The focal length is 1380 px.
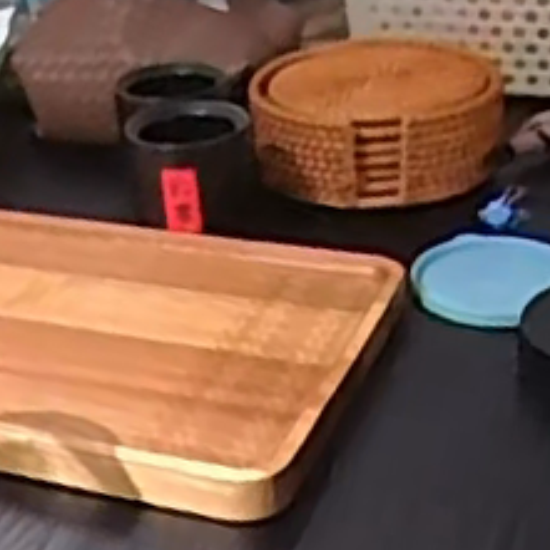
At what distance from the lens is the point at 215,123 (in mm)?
747

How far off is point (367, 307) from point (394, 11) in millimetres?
321

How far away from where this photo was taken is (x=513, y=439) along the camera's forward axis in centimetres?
58.6

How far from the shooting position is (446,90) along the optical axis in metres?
0.775

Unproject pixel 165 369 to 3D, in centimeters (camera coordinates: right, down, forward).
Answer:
(-4.9, 4.2, 62.2)

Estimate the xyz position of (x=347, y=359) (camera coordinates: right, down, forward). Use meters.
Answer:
(0.031, 0.037, 0.618)

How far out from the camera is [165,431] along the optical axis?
1.906ft

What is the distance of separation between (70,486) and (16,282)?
175 millimetres

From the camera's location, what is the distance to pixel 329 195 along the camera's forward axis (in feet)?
2.556

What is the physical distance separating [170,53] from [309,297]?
0.251 meters

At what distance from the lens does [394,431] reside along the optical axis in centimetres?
58.8

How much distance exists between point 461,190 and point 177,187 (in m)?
0.169

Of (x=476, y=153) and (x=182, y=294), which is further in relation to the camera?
(x=476, y=153)

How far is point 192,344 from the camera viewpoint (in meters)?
0.650

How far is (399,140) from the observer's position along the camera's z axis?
0.761 meters

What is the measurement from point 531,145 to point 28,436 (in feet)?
1.246

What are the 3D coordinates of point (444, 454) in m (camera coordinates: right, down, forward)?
(0.069, 0.073, 0.580)

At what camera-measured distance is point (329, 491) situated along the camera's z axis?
0.558 metres

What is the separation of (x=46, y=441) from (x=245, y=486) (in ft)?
0.286
